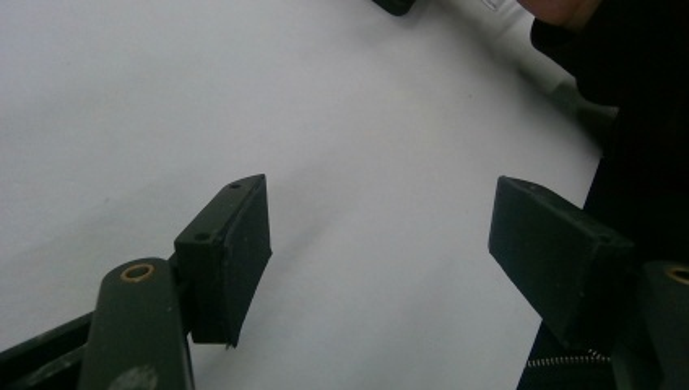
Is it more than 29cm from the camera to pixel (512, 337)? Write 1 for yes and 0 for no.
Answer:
0
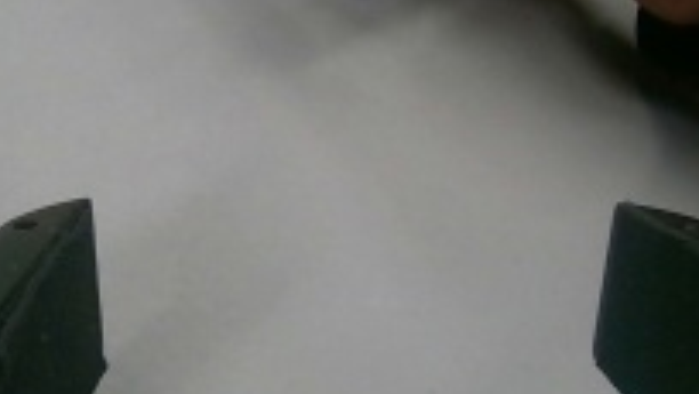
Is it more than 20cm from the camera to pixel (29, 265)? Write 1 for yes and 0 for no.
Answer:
0
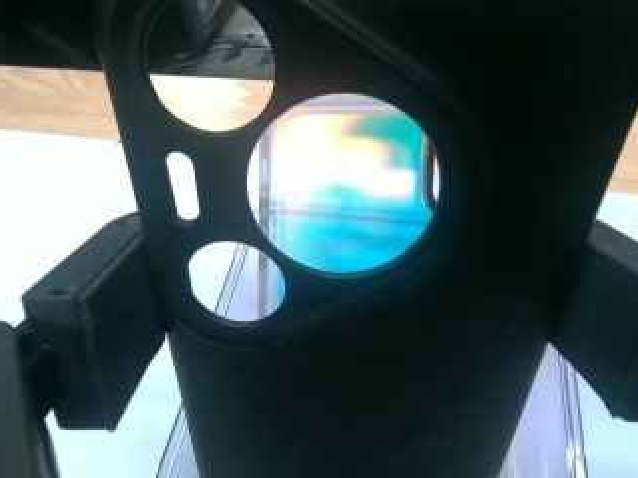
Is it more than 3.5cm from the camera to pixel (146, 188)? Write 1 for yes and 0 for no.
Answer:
1
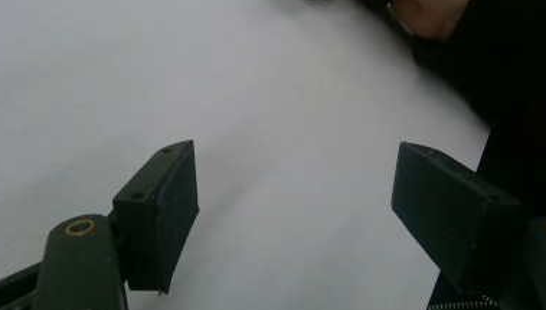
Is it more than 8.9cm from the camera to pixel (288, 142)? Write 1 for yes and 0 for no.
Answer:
1
